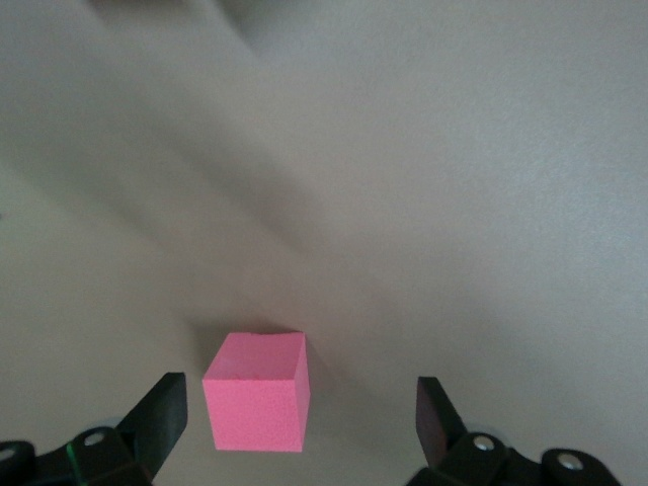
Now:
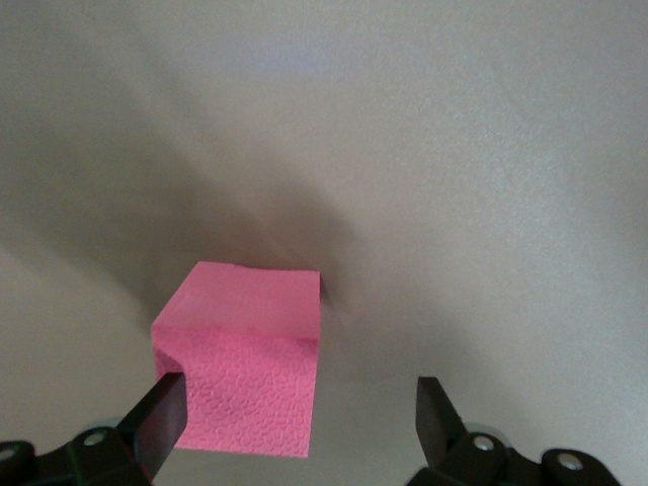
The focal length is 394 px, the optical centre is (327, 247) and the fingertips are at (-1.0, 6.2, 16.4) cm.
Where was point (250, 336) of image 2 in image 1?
[256, 380]
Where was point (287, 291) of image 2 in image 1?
[282, 349]
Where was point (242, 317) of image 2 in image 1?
[252, 369]
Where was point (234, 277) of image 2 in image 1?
[249, 342]
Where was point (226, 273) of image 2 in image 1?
[245, 340]
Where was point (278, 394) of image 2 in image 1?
[276, 413]
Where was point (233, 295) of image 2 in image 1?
[248, 354]
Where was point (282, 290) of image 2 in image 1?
[280, 349]
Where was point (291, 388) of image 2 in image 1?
[283, 409]
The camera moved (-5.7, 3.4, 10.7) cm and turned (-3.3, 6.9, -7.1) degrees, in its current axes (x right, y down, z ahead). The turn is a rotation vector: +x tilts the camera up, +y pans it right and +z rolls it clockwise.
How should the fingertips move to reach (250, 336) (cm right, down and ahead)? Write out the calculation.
Same point in image 1: (256, 380)
Lens distortion: small
Corrected for the turn = (256, 380) rotated by (3.3, -6.9, 7.1) degrees = (193, 346)
Shift in x = 193 - 250 = -57 px
Pixels from centre = 193 - 327 = -134 px
Depth = (focal length * move right - pixels from centre * move ahead) / shift = (394 * (-5.7) - (-134) * 10.7) / (-57) = (-2245.8 - (-1433.8)) / (-57) = -812 / (-57) = 14.2 cm
Right of the camera = (x - centre x) * depth / focal length = (250 - 327) * 14.2 / 394 = -2.8 cm
Down from the camera = (y - centre y) * depth / focal length = (336 - 247) * 14.2 / 394 = 3.2 cm
From the fingertips = (right, down, depth) - fingertips = (-2.8, 3.2, 14.2) - (-1.0, 6.2, 16.4) = (-1.8, -3.0, -2.2) cm
Between the fingers? no
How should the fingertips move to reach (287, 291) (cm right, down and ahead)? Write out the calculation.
Same point in image 1: (282, 349)
Lens distortion: small
Corrected for the turn = (282, 349) rotated by (3.3, -6.9, 7.1) degrees = (223, 318)
Shift in x = 223 - 287 = -64 px
Pixels from centre = 223 - 327 = -104 px
Depth = (focal length * move right - pixels from centre * move ahead) / shift = (394 * (-5.7) - (-104) * 10.7) / (-64) = (-2245.8 - (-1112.8)) / (-64) = -1133 / (-64) = 17.7 cm
Right of the camera = (x - centre x) * depth / focal length = (287 - 327) * 17.7 / 394 = -1.8 cm
Down from the camera = (y - centre y) * depth / focal length = (291 - 247) * 17.7 / 394 = 2.0 cm
From the fingertips = (right, down, depth) - fingertips = (-1.8, 2.0, 17.7) - (-1.0, 6.2, 16.4) = (-0.8, -4.2, 1.3) cm
Between the fingers? no
